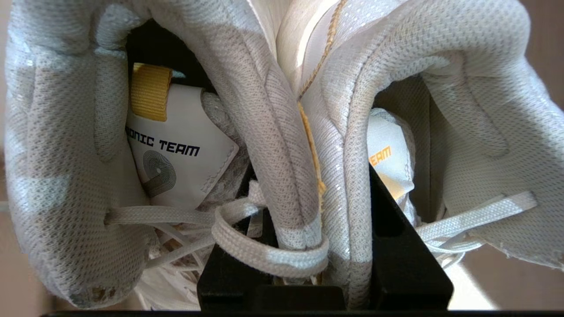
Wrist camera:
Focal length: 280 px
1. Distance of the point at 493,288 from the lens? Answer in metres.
about 0.386 metres
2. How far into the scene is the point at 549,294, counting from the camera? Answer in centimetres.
about 39.0 centimetres
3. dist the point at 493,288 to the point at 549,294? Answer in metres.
about 0.078 metres
